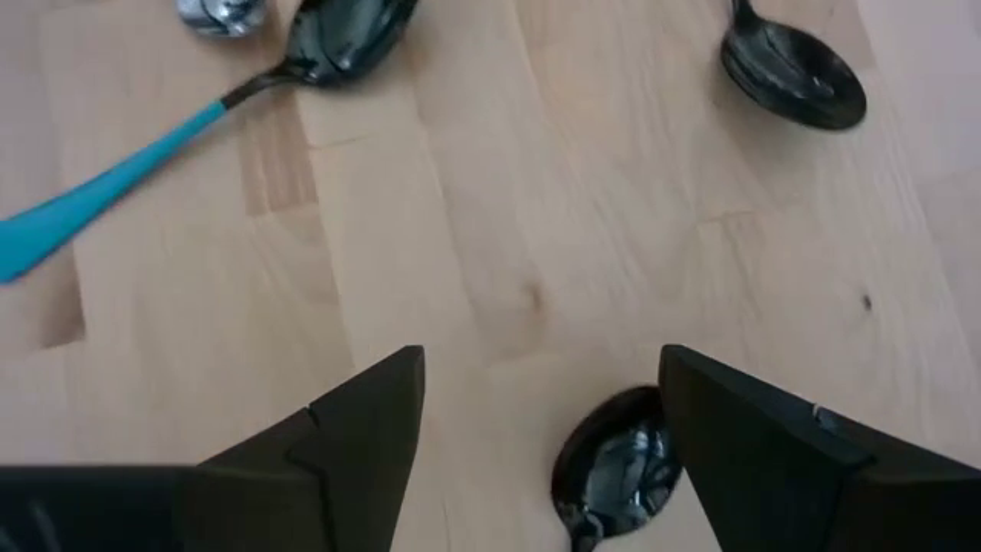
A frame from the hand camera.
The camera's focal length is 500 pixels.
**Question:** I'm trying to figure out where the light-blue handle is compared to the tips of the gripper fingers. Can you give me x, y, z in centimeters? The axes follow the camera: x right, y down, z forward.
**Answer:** [-18.1, -3.6, 7.4]

